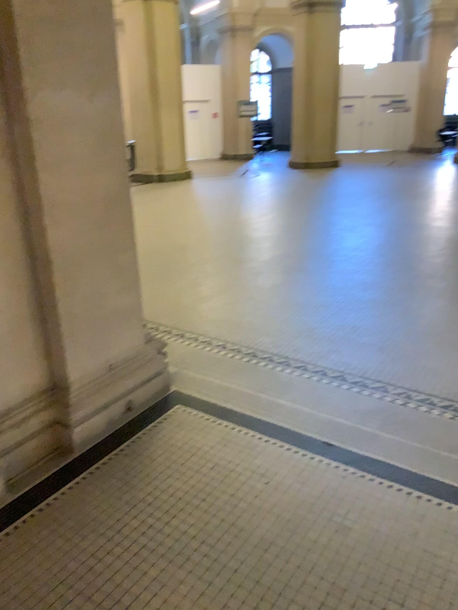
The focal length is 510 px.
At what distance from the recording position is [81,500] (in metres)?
2.17

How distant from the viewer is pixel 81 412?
2535mm

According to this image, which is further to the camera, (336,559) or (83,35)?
(83,35)

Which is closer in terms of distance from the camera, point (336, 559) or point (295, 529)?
point (336, 559)

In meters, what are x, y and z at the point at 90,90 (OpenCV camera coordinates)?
(-0.63, -0.95, 2.32)

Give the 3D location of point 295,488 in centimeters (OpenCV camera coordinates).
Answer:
(29, 83, 220)

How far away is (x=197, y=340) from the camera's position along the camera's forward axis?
3.70m

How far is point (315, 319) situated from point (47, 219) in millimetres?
2370

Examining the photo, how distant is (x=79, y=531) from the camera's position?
6.56 ft

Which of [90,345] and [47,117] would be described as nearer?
[47,117]

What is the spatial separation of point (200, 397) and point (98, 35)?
76.6 inches

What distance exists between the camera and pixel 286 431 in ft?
8.59

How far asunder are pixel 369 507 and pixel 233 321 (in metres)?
2.11

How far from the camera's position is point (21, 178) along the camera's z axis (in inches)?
85.4

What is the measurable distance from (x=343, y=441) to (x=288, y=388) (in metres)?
0.58

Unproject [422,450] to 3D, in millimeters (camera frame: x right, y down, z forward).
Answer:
(932, 730, 2432)

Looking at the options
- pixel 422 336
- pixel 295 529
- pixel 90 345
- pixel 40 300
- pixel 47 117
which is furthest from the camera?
pixel 422 336

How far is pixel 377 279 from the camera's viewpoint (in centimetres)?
484

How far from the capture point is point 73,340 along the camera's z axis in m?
2.50

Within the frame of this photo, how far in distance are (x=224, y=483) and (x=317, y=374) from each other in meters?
1.17

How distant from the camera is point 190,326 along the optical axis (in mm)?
3934

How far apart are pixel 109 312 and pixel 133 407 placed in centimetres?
54

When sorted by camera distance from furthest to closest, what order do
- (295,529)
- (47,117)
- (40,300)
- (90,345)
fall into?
(90,345), (40,300), (47,117), (295,529)
